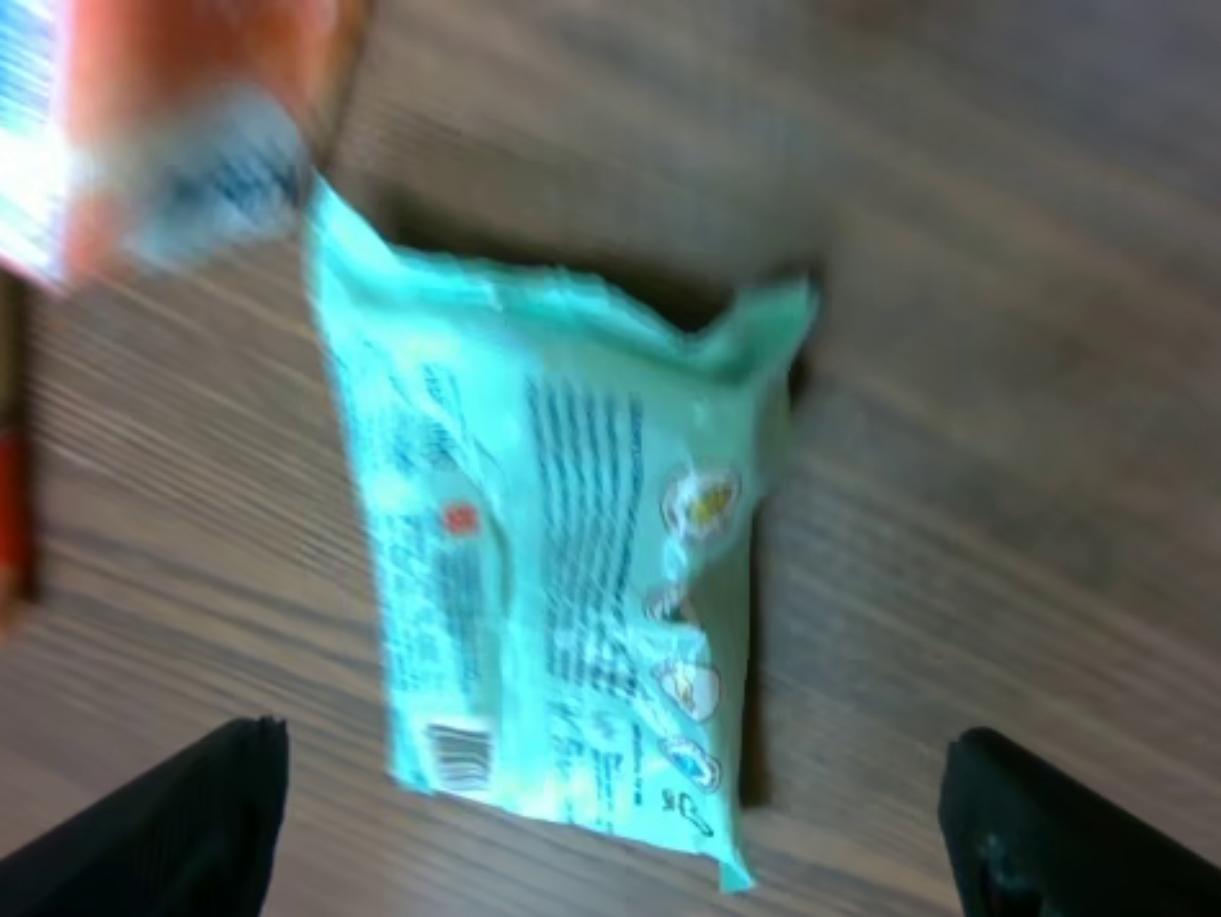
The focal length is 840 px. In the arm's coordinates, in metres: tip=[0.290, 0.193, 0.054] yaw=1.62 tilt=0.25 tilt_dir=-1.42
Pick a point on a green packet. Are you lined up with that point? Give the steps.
Green packet: at (565, 428)
Going straight down, the gripper lands at: (674, 603)
Offset right in the image ≈ -0.017 m
Offset up in the image ≈ 0.026 m
Image right, in the arm's axes = (cos(yaw), sin(yaw)) = (cos(1.62), sin(1.62)) = (-0.049, 0.999)
Image up, in the arm's axes = (-sin(yaw), cos(yaw)) = (-0.999, -0.049)
Move = offset right · image right + offset up · image up = -0.017 · (-0.049, 0.999) + 0.026 · (-0.999, -0.049) = (-0.025, -0.018) m
Target = tip + move = (0.290, 0.193) + (-0.025, -0.018) = (0.265, 0.175) m
Distance to move = √((-0.025)² + (-0.018)²) = 0.031 m
Lined up (within 0.02 m)? 0.031 ≥ 0.02, so no
